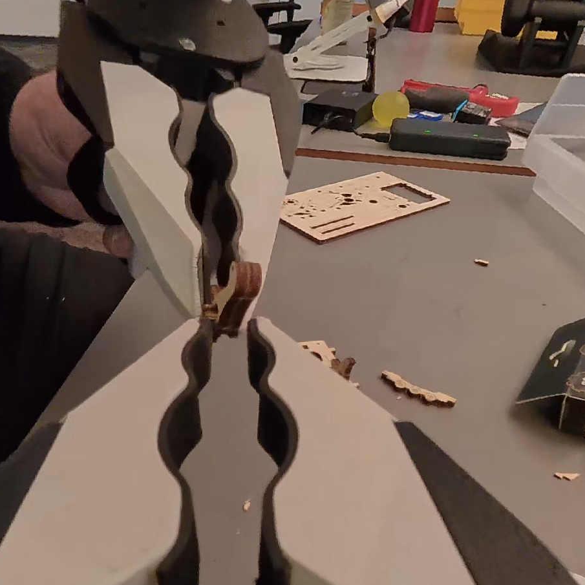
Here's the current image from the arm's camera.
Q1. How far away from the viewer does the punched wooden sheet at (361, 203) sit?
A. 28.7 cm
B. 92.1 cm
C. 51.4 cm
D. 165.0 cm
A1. C. 51.4 cm

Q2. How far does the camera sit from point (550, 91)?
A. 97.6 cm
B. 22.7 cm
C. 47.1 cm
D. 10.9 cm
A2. A. 97.6 cm

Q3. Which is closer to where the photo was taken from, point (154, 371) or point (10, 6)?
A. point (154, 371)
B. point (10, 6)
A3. A. point (154, 371)

